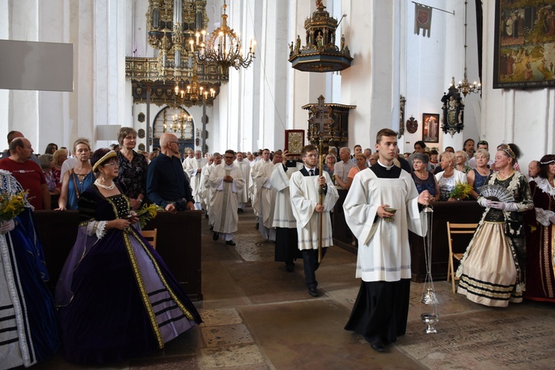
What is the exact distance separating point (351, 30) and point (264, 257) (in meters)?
7.01

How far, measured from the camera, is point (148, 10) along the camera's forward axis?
3281cm

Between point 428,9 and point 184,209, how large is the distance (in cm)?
2093

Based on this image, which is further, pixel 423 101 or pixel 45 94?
pixel 423 101

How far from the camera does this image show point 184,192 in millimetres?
6078

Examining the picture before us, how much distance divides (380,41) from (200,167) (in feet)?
24.5

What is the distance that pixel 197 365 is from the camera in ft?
13.2

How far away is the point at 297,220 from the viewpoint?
629 cm

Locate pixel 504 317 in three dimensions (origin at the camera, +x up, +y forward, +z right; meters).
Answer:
(-1.44, 5.30, 2.46)

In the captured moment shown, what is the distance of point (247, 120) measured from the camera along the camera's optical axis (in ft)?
77.4

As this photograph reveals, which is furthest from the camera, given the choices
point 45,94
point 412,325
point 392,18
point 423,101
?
point 423,101

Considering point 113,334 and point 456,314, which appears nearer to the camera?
point 113,334

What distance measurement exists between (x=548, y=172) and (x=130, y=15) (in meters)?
31.8

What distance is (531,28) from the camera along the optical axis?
8539 millimetres

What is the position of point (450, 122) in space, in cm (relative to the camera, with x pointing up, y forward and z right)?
(274, 2145, 758)

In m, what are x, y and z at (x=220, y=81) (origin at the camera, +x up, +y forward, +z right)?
(6.66, 31.33, -3.67)

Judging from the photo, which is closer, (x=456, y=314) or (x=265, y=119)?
(x=456, y=314)

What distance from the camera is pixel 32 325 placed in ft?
12.9

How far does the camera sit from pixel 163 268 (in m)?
4.43

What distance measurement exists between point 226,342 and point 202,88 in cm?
1883

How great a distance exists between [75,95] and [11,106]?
12.5 ft

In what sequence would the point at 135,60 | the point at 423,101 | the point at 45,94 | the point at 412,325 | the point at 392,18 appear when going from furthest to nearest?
the point at 135,60 > the point at 423,101 > the point at 392,18 > the point at 45,94 > the point at 412,325

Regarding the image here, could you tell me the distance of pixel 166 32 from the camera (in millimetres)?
32000
